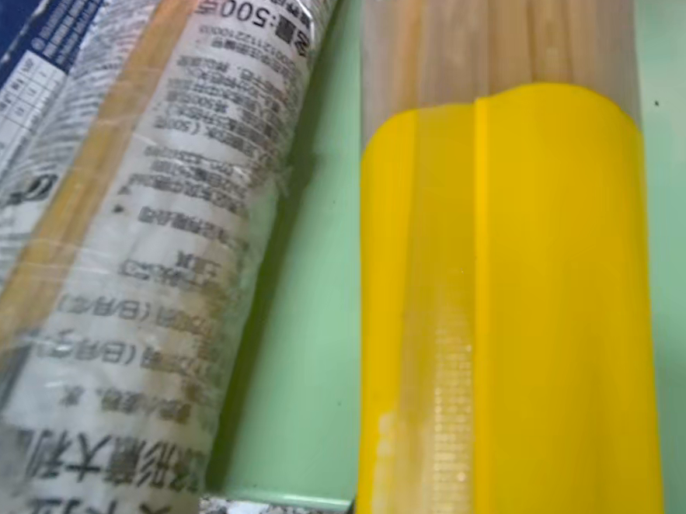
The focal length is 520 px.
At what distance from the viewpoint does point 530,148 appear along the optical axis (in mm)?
75

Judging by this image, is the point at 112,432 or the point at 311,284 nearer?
the point at 112,432

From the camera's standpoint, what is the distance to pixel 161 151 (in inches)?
5.20

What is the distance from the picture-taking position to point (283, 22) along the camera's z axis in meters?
0.16

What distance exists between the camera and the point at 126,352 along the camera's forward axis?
0.11 metres

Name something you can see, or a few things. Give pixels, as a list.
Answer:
- yellow-ended pack [509,280]

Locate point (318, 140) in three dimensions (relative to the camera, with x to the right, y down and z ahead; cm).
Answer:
(-0.6, -3.3, 16.6)

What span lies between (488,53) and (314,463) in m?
0.09

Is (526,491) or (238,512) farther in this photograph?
(238,512)

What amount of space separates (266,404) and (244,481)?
0.049 ft

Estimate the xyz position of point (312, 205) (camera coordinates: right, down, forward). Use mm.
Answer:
(-7, -14, 156)

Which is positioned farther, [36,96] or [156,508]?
[36,96]

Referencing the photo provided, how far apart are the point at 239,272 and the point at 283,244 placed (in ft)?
0.08

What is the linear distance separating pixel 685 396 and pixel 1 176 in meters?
0.17

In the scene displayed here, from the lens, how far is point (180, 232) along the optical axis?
12.5 centimetres

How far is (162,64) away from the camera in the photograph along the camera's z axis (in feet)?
0.48

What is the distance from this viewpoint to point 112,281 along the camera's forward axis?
0.12 m

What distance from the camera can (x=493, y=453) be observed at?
0.06 metres
